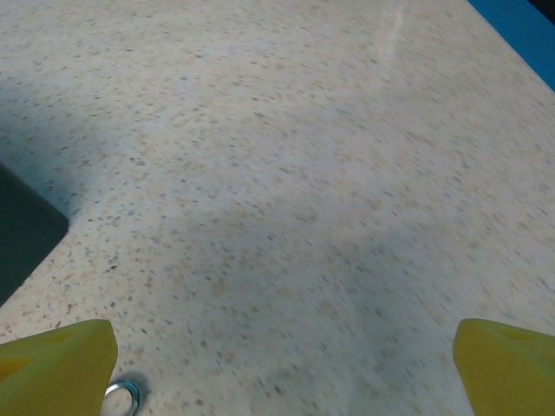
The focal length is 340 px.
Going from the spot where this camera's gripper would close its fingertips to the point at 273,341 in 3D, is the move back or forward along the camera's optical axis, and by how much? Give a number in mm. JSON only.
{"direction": "forward", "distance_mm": 69}

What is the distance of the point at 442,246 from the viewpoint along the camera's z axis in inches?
7.31

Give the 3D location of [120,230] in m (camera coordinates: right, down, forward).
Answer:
(-0.090, 0.011, 0.192)

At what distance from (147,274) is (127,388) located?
54 mm

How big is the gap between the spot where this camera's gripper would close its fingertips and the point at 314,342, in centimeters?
7.6

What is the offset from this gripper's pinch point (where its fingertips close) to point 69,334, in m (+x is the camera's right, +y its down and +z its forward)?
(-0.052, -0.005, -0.012)

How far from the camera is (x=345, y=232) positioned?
190mm

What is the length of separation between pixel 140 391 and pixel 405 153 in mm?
198

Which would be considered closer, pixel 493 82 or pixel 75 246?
pixel 75 246

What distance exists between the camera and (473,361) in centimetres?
8.6

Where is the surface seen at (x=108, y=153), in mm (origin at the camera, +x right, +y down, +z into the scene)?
(-110, -37, 219)

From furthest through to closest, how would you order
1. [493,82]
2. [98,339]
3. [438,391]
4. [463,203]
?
[493,82] → [463,203] → [438,391] → [98,339]

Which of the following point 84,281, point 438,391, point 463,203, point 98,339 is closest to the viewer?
point 98,339

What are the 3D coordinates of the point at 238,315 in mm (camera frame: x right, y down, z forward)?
(-20, 51, 169)

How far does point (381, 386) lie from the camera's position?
15.3cm

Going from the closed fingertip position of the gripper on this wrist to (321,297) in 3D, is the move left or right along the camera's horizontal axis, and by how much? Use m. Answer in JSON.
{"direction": "right", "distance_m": 0.020}

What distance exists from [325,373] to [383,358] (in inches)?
1.12

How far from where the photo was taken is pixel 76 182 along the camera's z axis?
0.21m

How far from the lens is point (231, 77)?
253 mm

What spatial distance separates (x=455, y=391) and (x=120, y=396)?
0.497 ft

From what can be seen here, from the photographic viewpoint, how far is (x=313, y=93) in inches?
9.64

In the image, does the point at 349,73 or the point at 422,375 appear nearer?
the point at 422,375

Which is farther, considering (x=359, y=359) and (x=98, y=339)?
(x=359, y=359)

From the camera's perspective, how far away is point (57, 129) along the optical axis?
0.753ft

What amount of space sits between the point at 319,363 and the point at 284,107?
0.17 m

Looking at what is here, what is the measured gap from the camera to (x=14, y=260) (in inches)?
6.63

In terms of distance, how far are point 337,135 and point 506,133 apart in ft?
0.37
